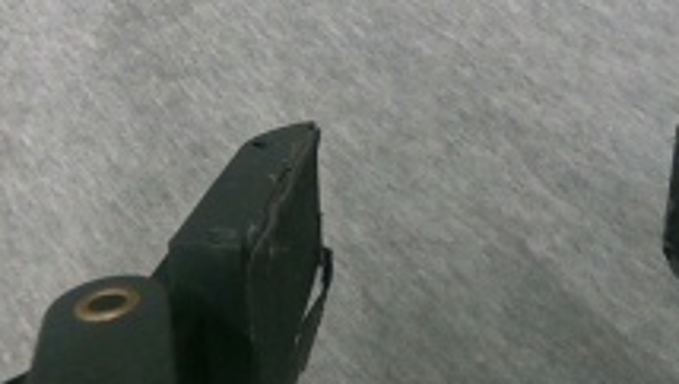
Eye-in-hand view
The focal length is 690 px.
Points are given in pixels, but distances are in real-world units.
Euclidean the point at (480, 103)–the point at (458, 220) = 26 mm
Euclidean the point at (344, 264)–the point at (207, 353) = 60 mm
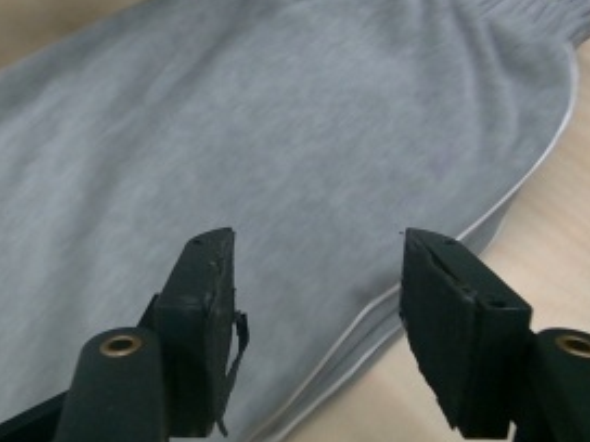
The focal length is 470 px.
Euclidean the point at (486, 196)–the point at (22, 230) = 195 mm
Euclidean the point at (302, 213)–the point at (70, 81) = 137 mm
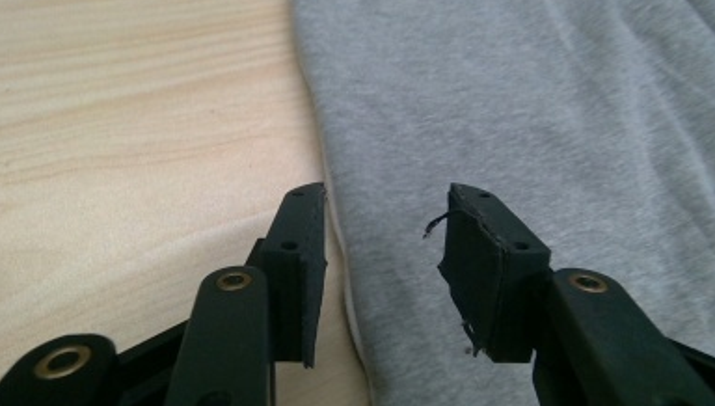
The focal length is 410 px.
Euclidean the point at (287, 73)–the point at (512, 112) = 92 mm
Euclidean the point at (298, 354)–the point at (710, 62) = 223 mm
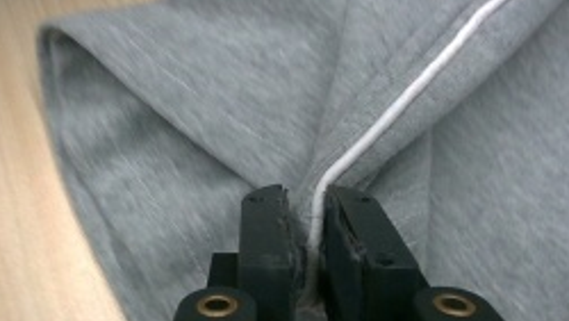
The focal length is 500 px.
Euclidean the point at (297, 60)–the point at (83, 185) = 72 mm
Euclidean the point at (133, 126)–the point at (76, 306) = 50 mm
